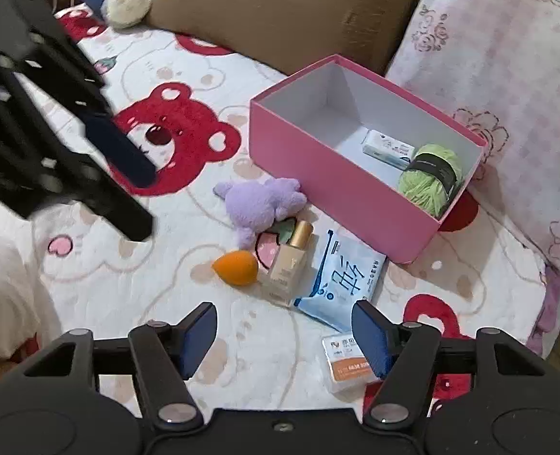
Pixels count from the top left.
Question: Which is farther away in this picture, the pink box located at (x=336, y=179) or the surface at (x=156, y=52)?
Answer: The surface at (x=156, y=52), it's more distant.

Question: Please estimate how far the surface at (x=283, y=100) lies from the pink box located at (x=336, y=179). [cm]
Answer: About 16.4 centimetres.

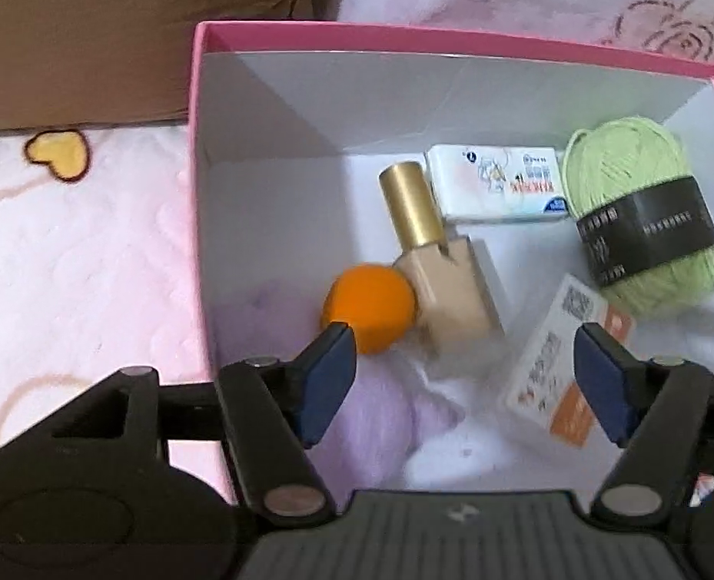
Question: Please estimate how far the green yarn ball located at (x=646, y=227) lies from the gold cap located at (x=413, y=206). [cm]
Answer: About 12.2 centimetres.

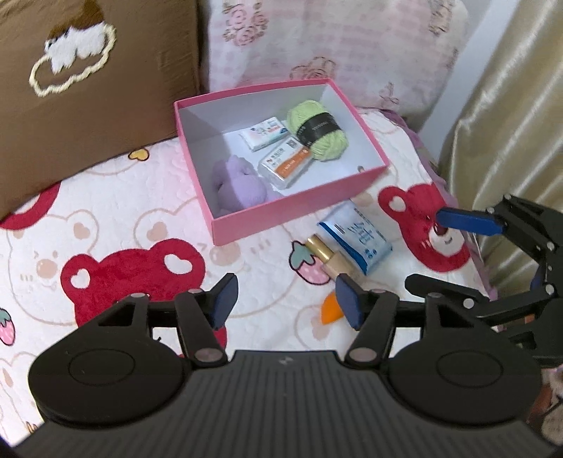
Question: Please estimate how far the orange-and-white packet located at (x=285, y=163) lies from the gold-capped bottle located at (x=325, y=255). [cm]
Answer: About 16.2 centimetres.

